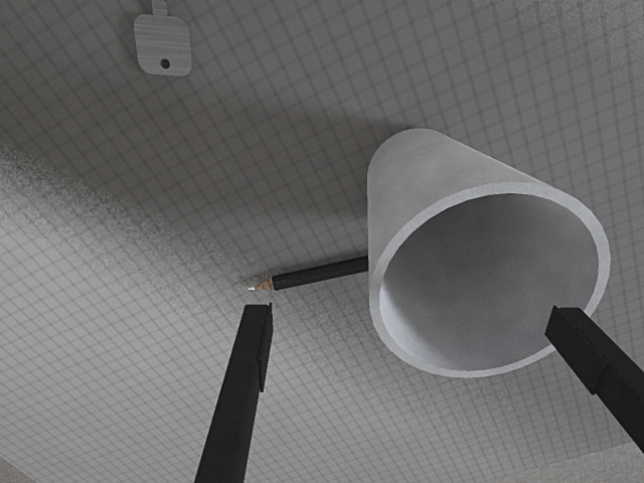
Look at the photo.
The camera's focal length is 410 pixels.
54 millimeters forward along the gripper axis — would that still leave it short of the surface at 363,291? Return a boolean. True
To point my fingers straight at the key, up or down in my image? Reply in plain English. Going by the hand-eye camera, the hand must shift toward the key up.
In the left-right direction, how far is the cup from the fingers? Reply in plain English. The horizontal offset in the image from the tool tip to the cup is 40 millimeters right.
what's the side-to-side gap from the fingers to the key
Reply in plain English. The sideways correction needed to align the end effector with the key is 88 millimeters left.
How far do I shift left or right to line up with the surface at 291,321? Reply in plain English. The left/right gap between the gripper fingers and the surface at 291,321 measures 41 millimeters left.
